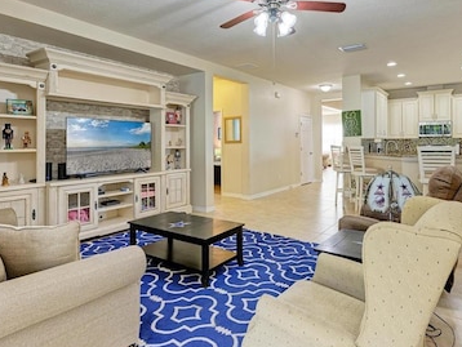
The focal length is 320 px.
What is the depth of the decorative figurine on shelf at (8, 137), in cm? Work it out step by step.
Endpoints: (8, 122), (8, 149)
Actual span ≈ 29.6 cm
Span in pixels = 149 - 122 = 27 px
Distance = focal length * actual span / span in pixels = 320 * 29.6 / 27 = 350.8 cm
